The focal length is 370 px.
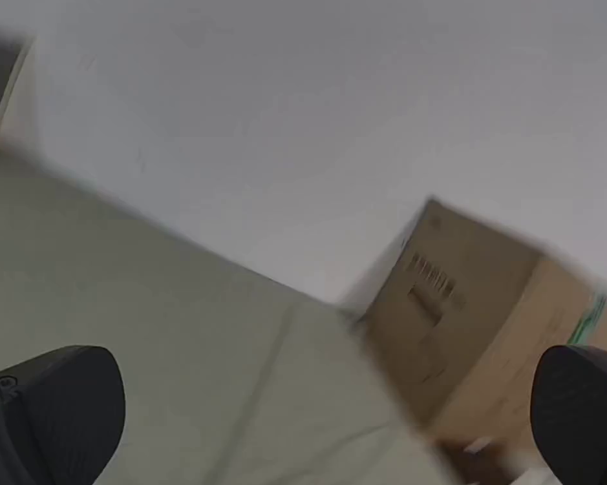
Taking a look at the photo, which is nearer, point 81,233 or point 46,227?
point 46,227

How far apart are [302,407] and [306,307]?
0.510 m

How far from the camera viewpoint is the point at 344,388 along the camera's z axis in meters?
0.820

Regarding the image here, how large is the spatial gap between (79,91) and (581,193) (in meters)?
2.003

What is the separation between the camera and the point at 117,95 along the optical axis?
1.021 metres

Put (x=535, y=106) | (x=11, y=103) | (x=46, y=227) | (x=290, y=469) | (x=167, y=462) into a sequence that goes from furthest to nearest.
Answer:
(x=535, y=106) → (x=11, y=103) → (x=46, y=227) → (x=290, y=469) → (x=167, y=462)

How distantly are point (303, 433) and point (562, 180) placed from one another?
1.377 meters

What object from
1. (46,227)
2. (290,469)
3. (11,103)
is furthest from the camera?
(11,103)

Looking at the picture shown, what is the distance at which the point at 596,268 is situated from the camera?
1.422m

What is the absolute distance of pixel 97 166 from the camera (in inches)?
42.41

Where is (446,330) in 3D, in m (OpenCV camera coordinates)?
(0.346, 0.228, 0.854)

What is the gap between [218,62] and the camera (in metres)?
1.028

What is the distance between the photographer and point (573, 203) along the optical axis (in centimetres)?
129.8

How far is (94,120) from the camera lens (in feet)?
3.390

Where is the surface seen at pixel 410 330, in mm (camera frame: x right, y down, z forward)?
(297, 256, 997)

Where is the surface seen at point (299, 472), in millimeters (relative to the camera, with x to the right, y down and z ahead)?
(-10, 361, 509)

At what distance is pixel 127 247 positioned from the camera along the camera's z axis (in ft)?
2.895

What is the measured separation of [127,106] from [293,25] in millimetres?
596

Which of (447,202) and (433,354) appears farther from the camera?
(447,202)

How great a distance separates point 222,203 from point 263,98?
1.172 ft

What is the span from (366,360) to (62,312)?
30.91 inches

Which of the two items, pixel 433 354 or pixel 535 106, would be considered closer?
pixel 433 354

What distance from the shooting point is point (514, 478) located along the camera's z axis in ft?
2.334
